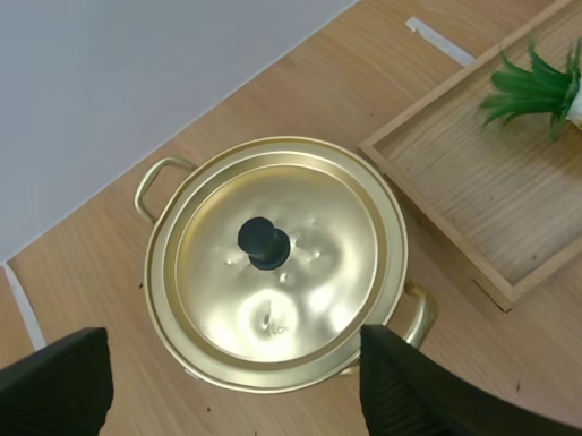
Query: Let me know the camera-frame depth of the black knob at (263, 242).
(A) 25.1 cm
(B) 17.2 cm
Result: A
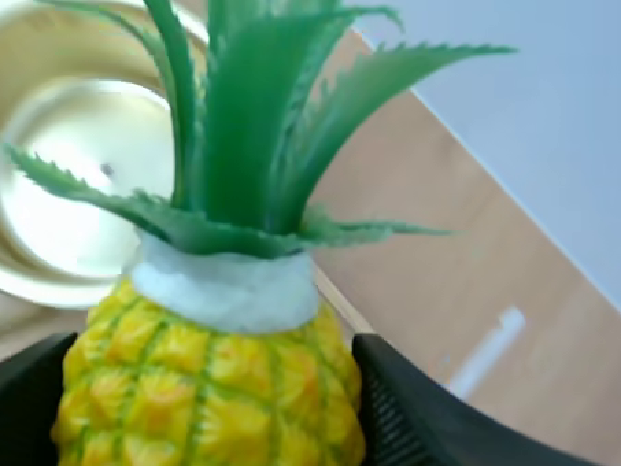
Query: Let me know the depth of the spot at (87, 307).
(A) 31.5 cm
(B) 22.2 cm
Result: B
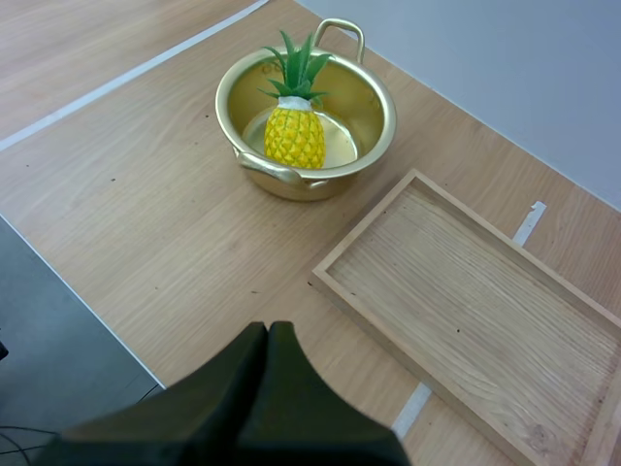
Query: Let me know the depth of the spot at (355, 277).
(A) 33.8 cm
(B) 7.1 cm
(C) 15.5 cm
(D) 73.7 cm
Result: A
